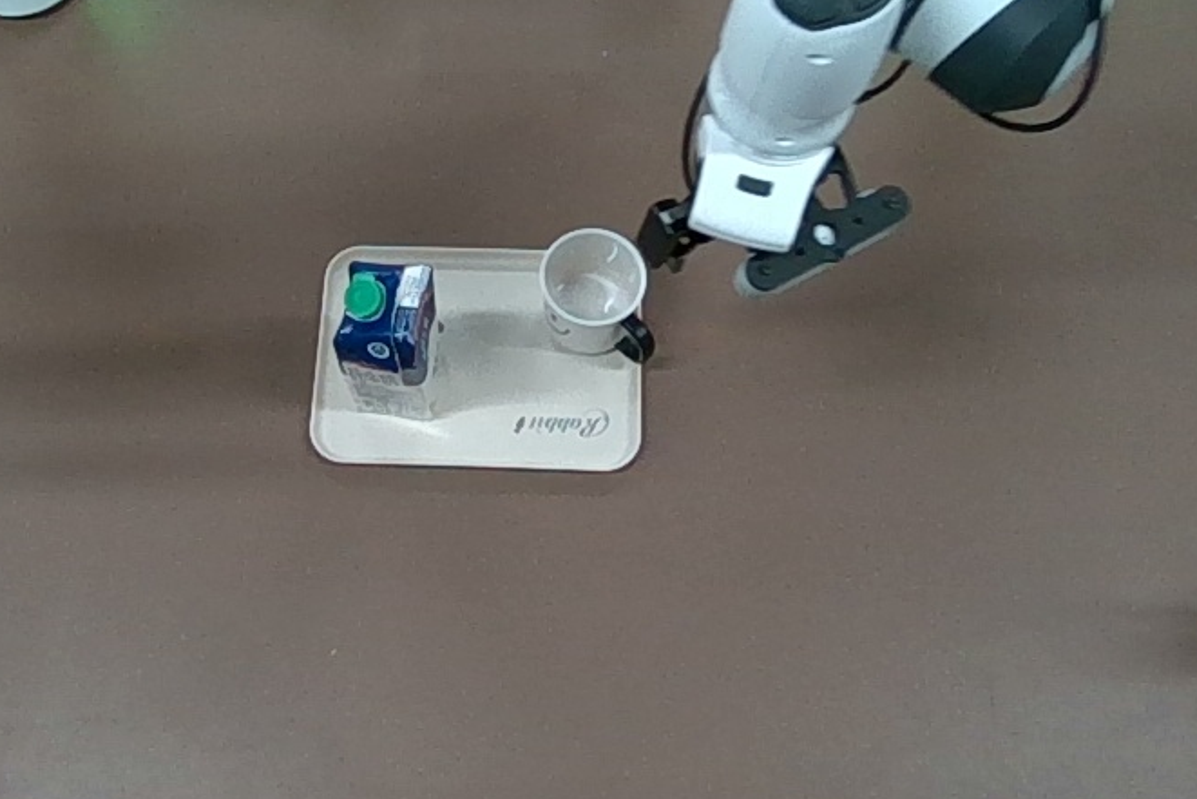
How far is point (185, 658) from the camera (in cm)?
104.5
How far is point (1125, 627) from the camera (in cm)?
103.9
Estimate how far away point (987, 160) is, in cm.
120.1
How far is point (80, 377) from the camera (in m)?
1.141
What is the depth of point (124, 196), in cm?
120.8
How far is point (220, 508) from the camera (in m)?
1.092
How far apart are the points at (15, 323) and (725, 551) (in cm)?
71.1
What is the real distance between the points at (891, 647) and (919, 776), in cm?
10.6
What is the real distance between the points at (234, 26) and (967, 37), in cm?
85.6
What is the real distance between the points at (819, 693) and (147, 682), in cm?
58.0
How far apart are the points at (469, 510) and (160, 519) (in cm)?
28.3
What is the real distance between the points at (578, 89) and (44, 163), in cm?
55.4
